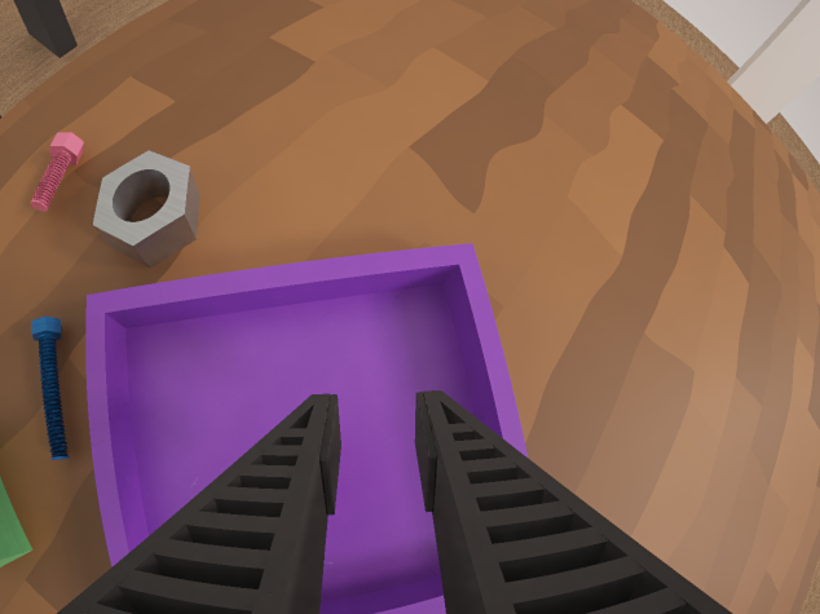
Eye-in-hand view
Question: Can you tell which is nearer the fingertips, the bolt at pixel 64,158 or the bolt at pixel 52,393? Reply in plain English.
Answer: The fingertips lie closer to one of the bolt at pixel 64,158 and the bolt at pixel 52,393: the bolt at pixel 52,393.

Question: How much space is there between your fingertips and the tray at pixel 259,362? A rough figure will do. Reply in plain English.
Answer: Distance from the claw tips to the tray is estimated at 61 millimeters.

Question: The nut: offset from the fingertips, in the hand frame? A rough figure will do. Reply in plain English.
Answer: Seen from the gripper's frame, the fingertips reach the nut by moving 98 millimeters to the left, 58 millimeters up and 73 millimeters forward.

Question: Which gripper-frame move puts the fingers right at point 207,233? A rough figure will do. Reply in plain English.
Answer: Along the gripper's own axes, point 207,233 is offset from the fingertips by 68 millimeters to the left, 37 millimeters up and 74 millimeters forward.

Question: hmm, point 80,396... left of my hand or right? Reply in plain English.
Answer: To grasp point 80,396, the jaws have to slide left.

